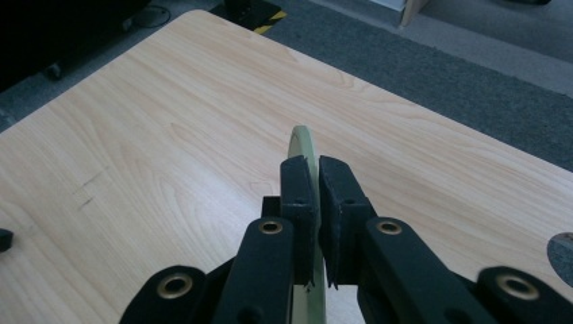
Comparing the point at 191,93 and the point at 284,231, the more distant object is the point at 191,93.
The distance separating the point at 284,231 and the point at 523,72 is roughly 146.9 cm.
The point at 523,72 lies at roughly 114.3 cm from the camera.
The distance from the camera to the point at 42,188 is 30.2 cm.
